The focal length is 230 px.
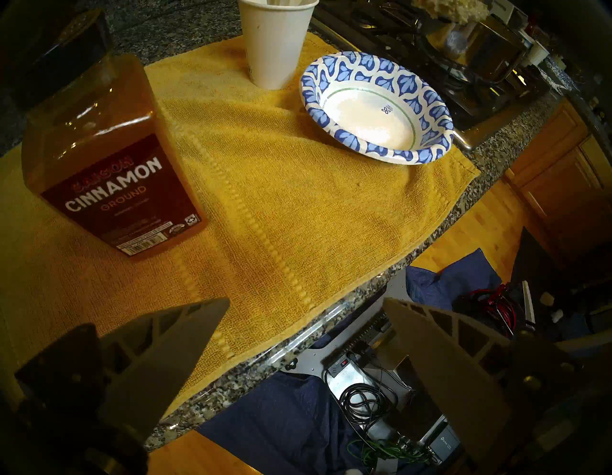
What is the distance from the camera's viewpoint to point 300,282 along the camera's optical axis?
19.7 cm

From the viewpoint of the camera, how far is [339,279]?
0.203 metres

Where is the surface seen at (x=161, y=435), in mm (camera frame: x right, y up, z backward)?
(-111, -153, -143)

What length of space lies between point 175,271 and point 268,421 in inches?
36.75

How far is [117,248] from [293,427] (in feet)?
3.302

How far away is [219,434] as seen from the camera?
76.9cm

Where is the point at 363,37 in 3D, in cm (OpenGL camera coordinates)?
(9.7, 33.6, -34.0)

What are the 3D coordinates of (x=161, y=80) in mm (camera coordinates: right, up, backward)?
(-190, 207, -263)

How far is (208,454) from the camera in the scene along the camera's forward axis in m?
0.734

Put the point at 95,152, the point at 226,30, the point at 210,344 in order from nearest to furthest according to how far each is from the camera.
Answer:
the point at 95,152, the point at 210,344, the point at 226,30

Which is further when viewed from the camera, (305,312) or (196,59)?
(196,59)

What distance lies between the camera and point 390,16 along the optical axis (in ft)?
1.342

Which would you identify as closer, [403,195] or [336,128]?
[336,128]

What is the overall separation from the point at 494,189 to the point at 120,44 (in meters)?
2.060

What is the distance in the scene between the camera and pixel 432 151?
0.218 metres

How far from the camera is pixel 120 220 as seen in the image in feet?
0.416

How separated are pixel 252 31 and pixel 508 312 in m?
1.279

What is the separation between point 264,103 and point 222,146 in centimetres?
8.9

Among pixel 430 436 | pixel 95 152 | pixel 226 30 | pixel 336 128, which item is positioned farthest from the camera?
pixel 430 436

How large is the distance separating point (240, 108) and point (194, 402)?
27.7cm

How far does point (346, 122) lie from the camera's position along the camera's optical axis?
0.899 feet

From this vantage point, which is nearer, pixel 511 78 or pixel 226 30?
pixel 226 30

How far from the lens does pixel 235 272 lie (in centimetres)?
19.1
